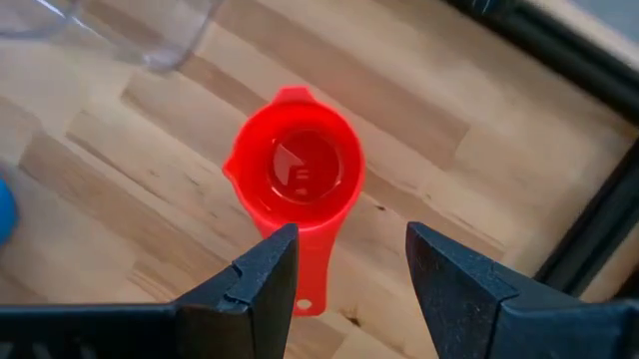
The basket at column 121, row 25 — left of the gripper or not?
Yep

How much reach is still needed along the approach axis to get level with the basket at column 121, row 25 in mm?
167 millimetres

